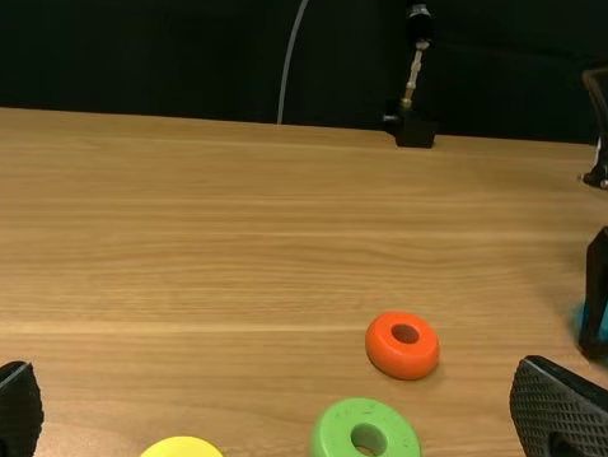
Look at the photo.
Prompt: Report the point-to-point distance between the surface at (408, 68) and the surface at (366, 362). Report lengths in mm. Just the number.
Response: 434

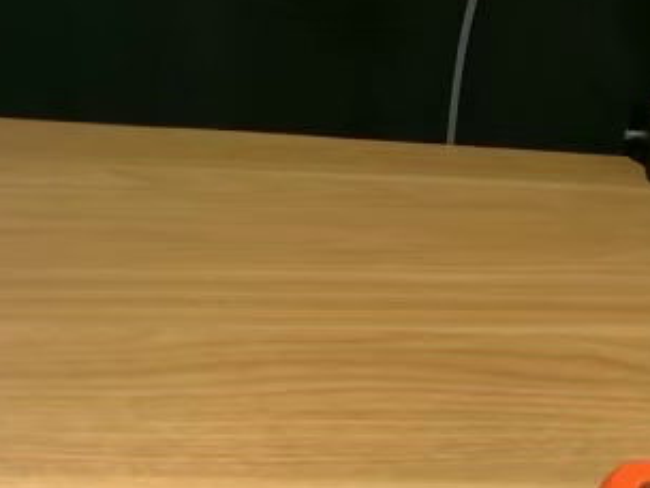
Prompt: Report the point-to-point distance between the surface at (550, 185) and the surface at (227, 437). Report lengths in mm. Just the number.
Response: 326

